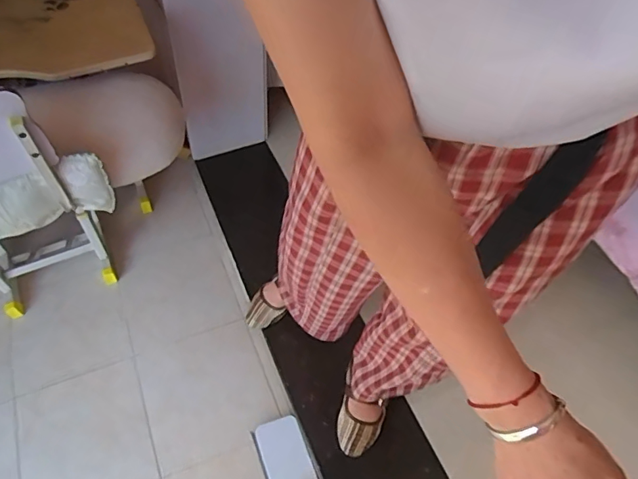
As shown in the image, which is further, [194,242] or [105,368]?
[194,242]

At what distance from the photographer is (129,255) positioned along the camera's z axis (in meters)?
1.33

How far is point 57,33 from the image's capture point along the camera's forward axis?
38.91 inches

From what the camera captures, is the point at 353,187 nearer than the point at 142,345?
Yes

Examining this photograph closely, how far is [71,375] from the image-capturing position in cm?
113.0

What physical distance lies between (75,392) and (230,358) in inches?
15.19

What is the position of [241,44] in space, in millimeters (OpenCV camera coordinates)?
(-228, -566, 1348)

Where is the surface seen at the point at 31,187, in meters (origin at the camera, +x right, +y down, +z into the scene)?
(-0.552, -0.099, 0.846)

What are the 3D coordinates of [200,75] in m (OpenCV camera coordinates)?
(-0.331, -0.454, 1.276)

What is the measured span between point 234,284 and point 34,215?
0.56 m

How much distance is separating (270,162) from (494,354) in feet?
4.31

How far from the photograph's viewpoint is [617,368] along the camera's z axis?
1.24 meters

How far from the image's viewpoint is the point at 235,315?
4.176 ft

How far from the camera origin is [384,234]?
0.32 m

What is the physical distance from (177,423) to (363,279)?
0.66 meters

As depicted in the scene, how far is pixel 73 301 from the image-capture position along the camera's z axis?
1.23 meters

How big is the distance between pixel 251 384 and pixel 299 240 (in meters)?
0.57

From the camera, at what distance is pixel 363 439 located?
106.7 cm

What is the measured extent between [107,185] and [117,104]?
17.1 cm

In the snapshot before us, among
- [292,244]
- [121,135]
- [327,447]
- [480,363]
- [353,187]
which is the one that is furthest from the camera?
[327,447]

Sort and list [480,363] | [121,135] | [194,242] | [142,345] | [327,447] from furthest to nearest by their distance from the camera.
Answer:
[194,242]
[142,345]
[327,447]
[121,135]
[480,363]

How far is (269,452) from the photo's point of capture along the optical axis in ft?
3.50

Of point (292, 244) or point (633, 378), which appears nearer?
point (292, 244)
